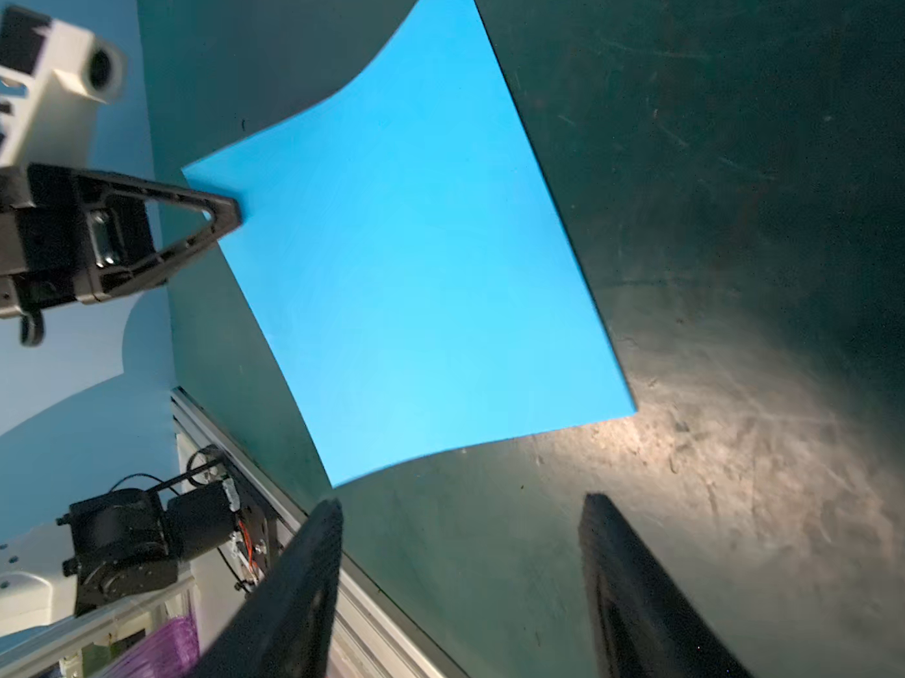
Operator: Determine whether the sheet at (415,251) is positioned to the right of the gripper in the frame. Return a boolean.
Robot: False
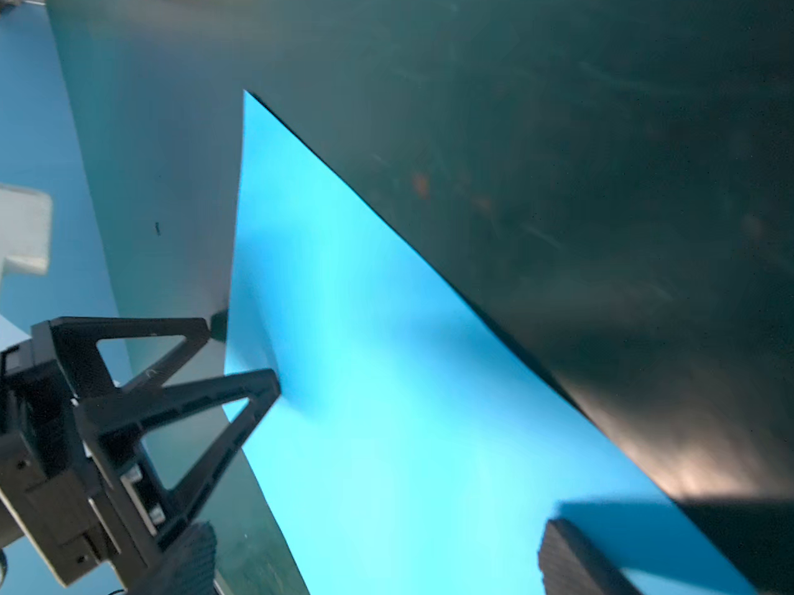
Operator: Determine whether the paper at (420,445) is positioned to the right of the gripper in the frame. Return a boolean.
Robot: True
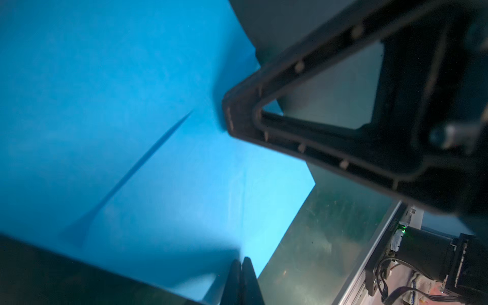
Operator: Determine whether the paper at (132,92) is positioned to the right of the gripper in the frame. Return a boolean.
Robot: False
